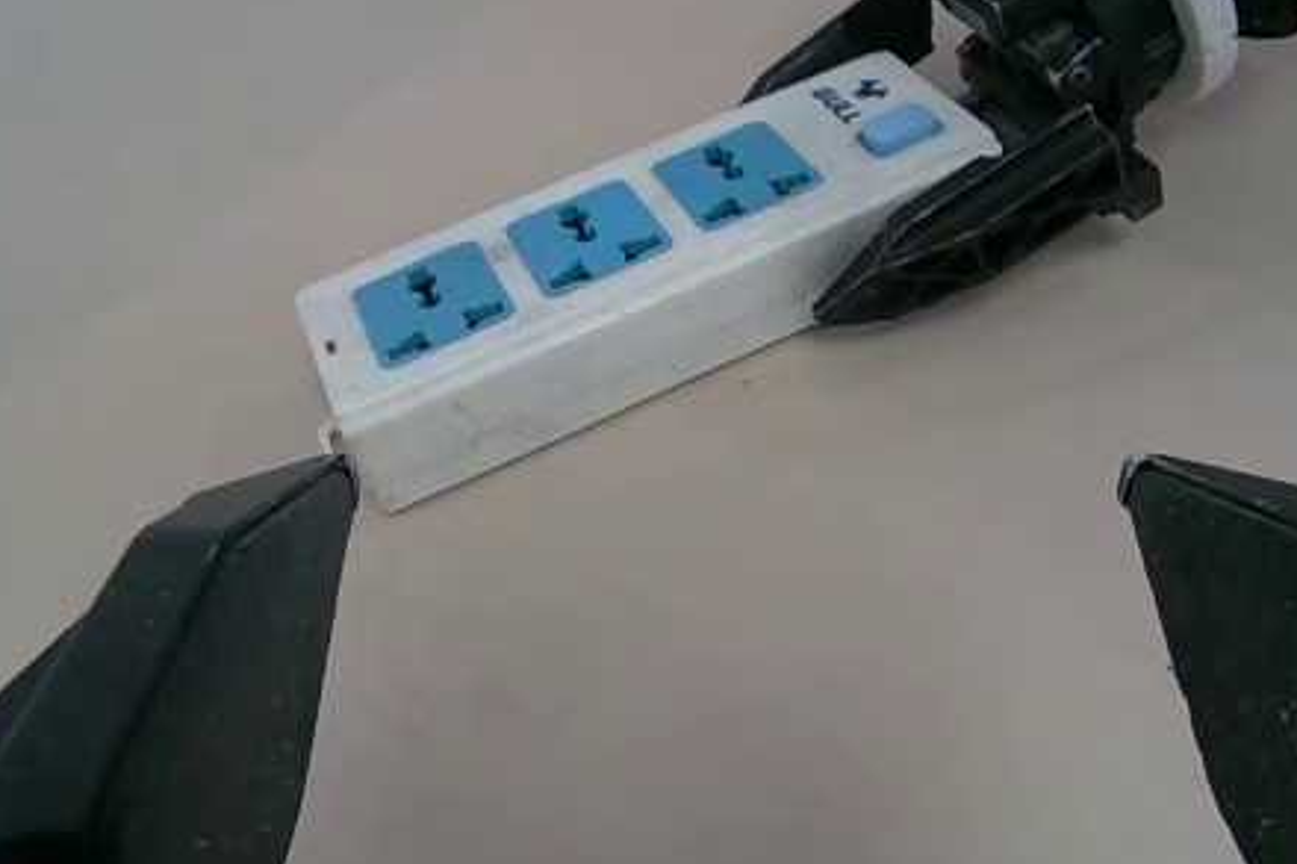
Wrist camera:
Query: Locate the power strip in 3D relative to the camera. Output x, y, z in mm, where the axes are x right, y up, z forward.
Result: (-22, 21, 268)
Query: With the camera at the origin and axes x right, y up, z forward, what are the coordinates of the blue switch in mm?
Result: (68, 71, 288)
